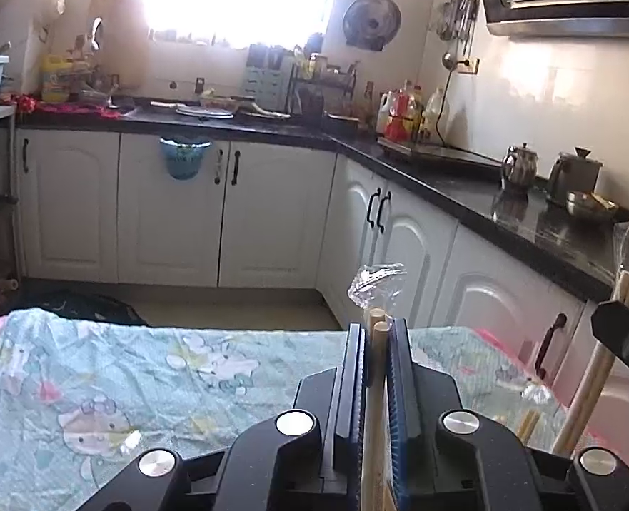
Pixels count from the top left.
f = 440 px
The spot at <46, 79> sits 1.620 m from the camera.
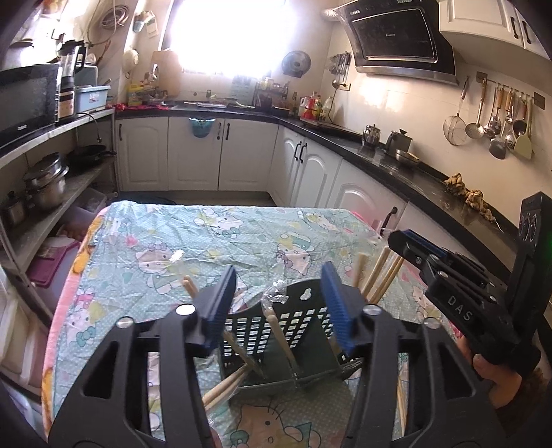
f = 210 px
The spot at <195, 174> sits 1.536 m from the camera.
